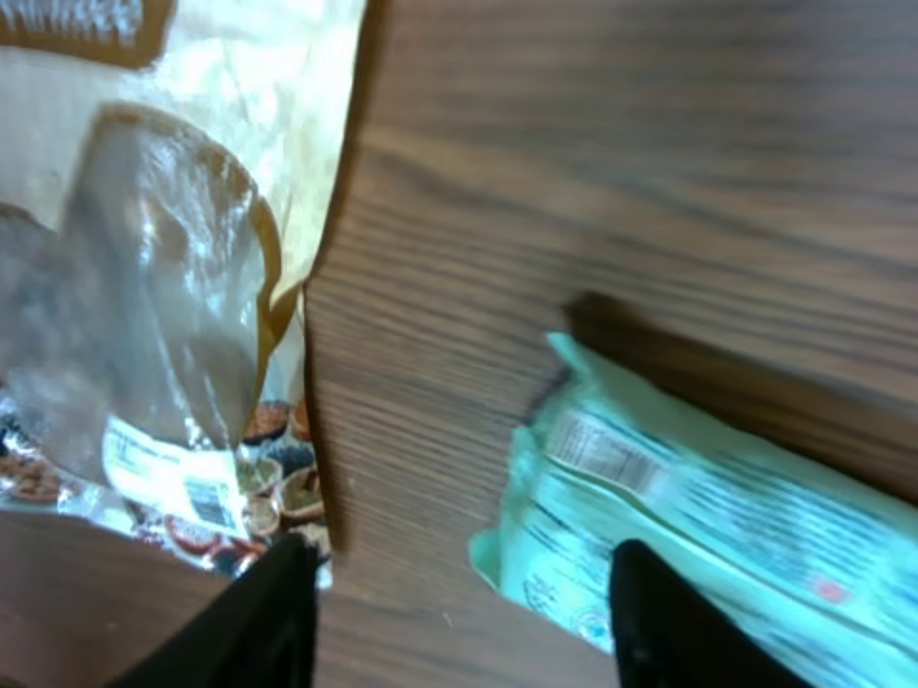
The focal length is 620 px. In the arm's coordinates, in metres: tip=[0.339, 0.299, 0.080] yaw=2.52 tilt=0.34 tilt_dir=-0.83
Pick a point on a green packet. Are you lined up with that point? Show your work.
Green packet: pixel (874, 595)
Going straight down, the gripper lands at: (569, 393)
Error right in the image ≈ 0.074 m
Error up in the image ≈ -0.036 m
Image right, in the arm's axes = (cos(yaw), sin(yaw)) = (cos(2.52), sin(2.52)) = (-0.813, 0.582)
Image up, in the arm's axes = (-sin(yaw), cos(yaw)) = (-0.582, -0.813)
Move = error right × image right + error up × image up = 0.074 × (-0.813, 0.582) + (-0.036) × (-0.582, -0.813) = (-0.039, 0.072) m
New position = tip + move = (0.339, 0.299) + (-0.039, 0.072) = (0.300, 0.371) m
Length of the move = √((-0.039)² + 0.072²) = 0.082 m
Lined up (within 0.02 m)? 0.082 ≥ 0.02, so no
